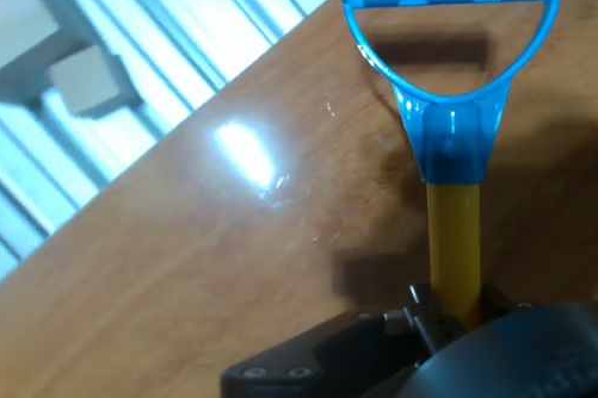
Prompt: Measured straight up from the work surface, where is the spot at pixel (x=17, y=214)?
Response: 0.0cm

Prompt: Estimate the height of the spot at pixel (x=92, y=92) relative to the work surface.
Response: 3.2cm

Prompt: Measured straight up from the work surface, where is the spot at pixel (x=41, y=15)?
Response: 5.7cm

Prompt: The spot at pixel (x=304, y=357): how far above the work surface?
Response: 22.4cm

